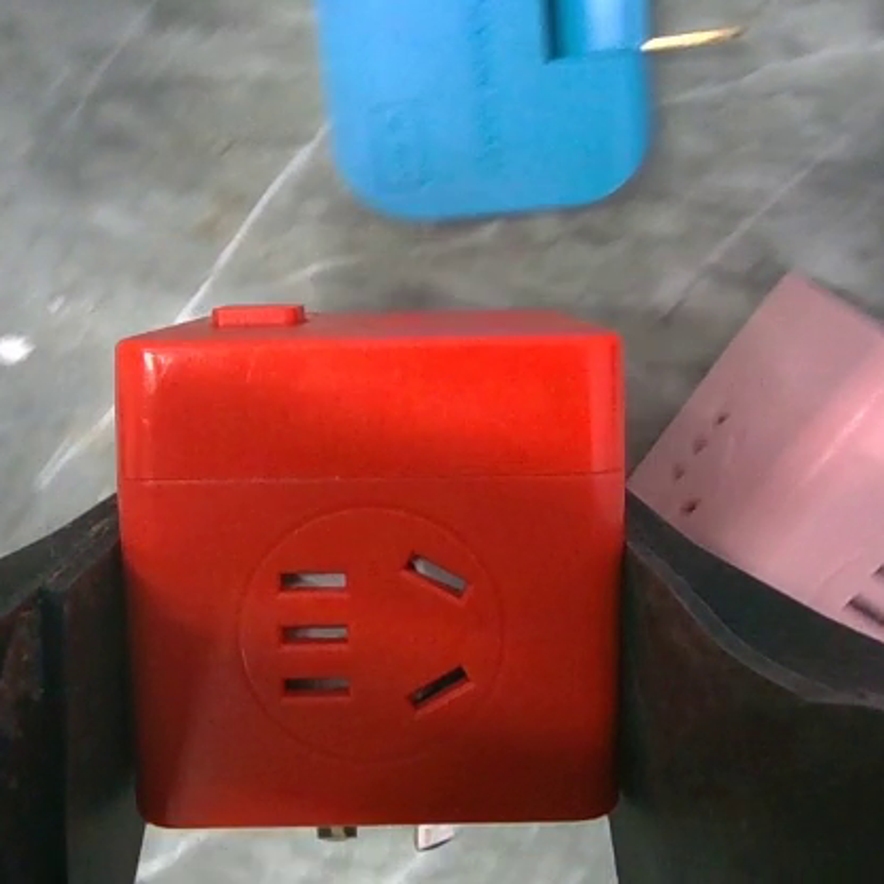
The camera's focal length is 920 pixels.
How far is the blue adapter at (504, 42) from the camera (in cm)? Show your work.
Physical size ≈ 7.2 cm
Endpoints: (321, 42), (712, 42)
Size in the image = 712 - 321 = 391 px
Depth = focal length * physical size / size in the image = 920 * 7.2 / 391 = 16.9 cm
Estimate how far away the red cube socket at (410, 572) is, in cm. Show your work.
Physical size ≈ 5.6 cm
Endpoints: (124, 572), (619, 572)
Size in the image = 619 - 124 = 495 px
Depth = focal length * physical size / size in the image = 920 * 5.6 / 495 = 10.4 cm
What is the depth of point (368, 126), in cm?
16.3
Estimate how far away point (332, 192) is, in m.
0.184
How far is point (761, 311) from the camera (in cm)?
17.9
